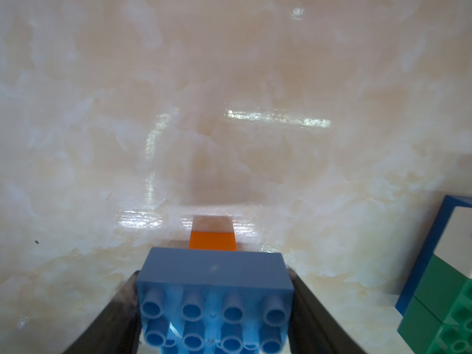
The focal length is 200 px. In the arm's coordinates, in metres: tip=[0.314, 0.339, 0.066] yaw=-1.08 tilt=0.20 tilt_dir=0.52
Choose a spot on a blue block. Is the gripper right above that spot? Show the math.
Blue block: pixel (214, 298)
Where the gripper would land: (209, 286)
Error right in the picture ≈ 0.002 m
Error up in the picture ≈ 0.012 m (measured parallel to the ground, though from here the point appears below the landing spot)
Picture right, in the arm's axes = (cos(yaw), sin(yaw)) = (cos(-1.08), sin(-1.08)) = (0.471, -0.882)
Picture up, in the arm's axes = (-sin(yaw), cos(yaw)) = (0.882, 0.471)
Move = error right × picture right + error up × picture up = 0.002 × (0.471, -0.882) + 0.012 × (0.882, 0.471) = (0.012, 0.004) m
Goal = tip + move = (0.314, 0.339) + (0.012, 0.004) = (0.326, 0.343) m
Length of the move = √(0.012² + 0.004²) = 0.013 m
Lined up (within 0.02 m)? 0.013 < 0.02, so yes
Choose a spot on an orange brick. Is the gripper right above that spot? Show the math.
Orange brick: pixel (204, 240)
Where the gripper would land: (209, 286)
Error right in the picture ≈ -0.003 m
Error up in the picture ≈ -0.006 m (measured parallel to the ground, though from here the point appears above the landing spot)
Picture right, in the arm's axes = (cos(yaw), sin(yaw)) = (cos(-1.08), sin(-1.08)) = (0.471, -0.882)
Picture up, in the arm's axes = (-sin(yaw), cos(yaw)) = (0.882, 0.471)
Move = error right × picture right + error up × picture up = -0.003 × (0.471, -0.882) + (-0.006) × (0.882, 0.471) = (-0.007, 0.000) m
Goal = tip + move = (0.314, 0.339) + (-0.007, 0.000) = (0.307, 0.339) m
Length of the move = √((-0.007)² + 0.000²) = 0.007 m
Lined up (within 0.02 m)? 0.007 < 0.02, so yes
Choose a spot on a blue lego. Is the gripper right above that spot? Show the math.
Blue lego: pixel (416, 274)
Where the gripper would land: (209, 286)
Error right in the picture ≈ 0.158 m
Error up in the picture ≈ -0.036 m (measured parallel to the ground, though from here the point appears above the landing spot)
Picture right, in the arm's axes = (cos(yaw), sin(yaw)) = (cos(-1.08), sin(-1.08)) = (0.471, -0.882)
Picture up, in the arm's axes = (-sin(yaw), cos(yaw)) = (0.882, 0.471)
Move = error right × picture right + error up × picture up = 0.158 × (0.471, -0.882) + (-0.036) × (0.882, 0.471) = (0.043, -0.156) m
Goal = tip + move = (0.314, 0.339) + (0.043, -0.156) = (0.357, 0.183) m
Length of the move = √(0.043² + (-0.156)²) = 0.162 m
Lined up (within 0.02 m)? 0.162 ≥ 0.02, so no
